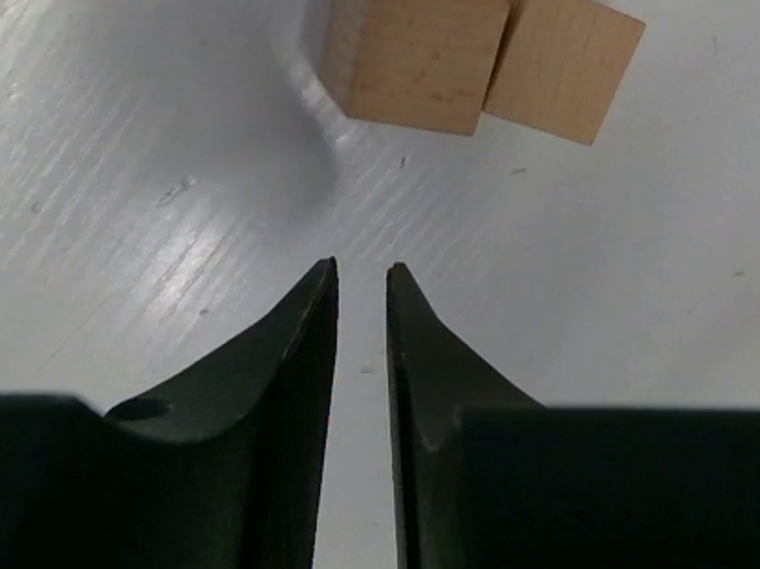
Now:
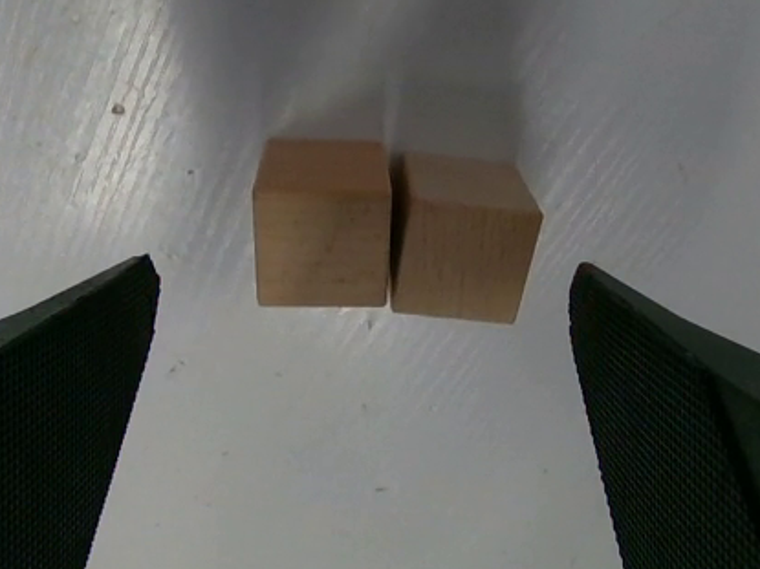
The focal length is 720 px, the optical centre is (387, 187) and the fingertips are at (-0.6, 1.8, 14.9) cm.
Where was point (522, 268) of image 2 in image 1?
[615, 79]
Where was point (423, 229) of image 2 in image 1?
[537, 18]
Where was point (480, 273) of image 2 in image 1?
[577, 78]
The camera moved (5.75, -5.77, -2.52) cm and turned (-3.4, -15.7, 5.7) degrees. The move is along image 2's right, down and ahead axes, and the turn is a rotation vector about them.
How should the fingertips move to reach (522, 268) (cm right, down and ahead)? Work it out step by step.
Same point in image 1: (615, 79)
Lens distortion: small
With the camera's turn undone = (615, 79) rotated by (3.4, 15.7, -5.7) degrees = (847, -20)
Parallax in x = 847 - 522 = 325 px
Pixels from centre = 847 - 387 = 460 px
Depth = (focal length * move right - pixels from centre * move ahead) / parallax = (720 * 5.75 - 460 * (-2.52)) / 325 = (4140 - (-1159.2)) / 325 = 5299.2 / 325 = 16.3 cm
Right of the camera = (x - centre x) * depth / focal length = (522 - 387) * 16.3 / 720 = 3.1 cm
Down from the camera = (y - centre y) * depth / focal length = (268 - 187) * 16.3 / 720 = 1.8 cm
From the fingertips = (right, down, depth) - fingertips = (3.1, 1.8, 16.3) - (-0.6, 1.8, 14.9) = (3.7, 0.0, 1.4) cm
Between the fingers? maybe
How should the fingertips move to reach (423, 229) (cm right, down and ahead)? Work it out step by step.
Same point in image 1: (537, 18)
Lens distortion: small
With the camera's turn undone = (537, 18) rotated by (3.4, 15.7, -5.7) degrees = (743, -74)
Parallax in x = 743 - 423 = 320 px
Pixels from centre = 743 - 387 = 356 px
Depth = (focal length * move right - pixels from centre * move ahead) / parallax = (720 * 5.75 - 356 * (-2.52)) / 320 = (4140 - (-897.12)) / 320 = 5037.12 / 320 = 15.7 cm
Right of the camera = (x - centre x) * depth / focal length = (423 - 387) * 15.7 / 720 = 0.8 cm
Down from the camera = (y - centre y) * depth / focal length = (229 - 187) * 15.7 / 720 = 0.9 cm
From the fingertips = (right, down, depth) - fingertips = (0.8, 0.9, 15.7) - (-0.6, 1.8, 14.9) = (1.4, -0.9, 0.8) cm
Between the fingers? maybe
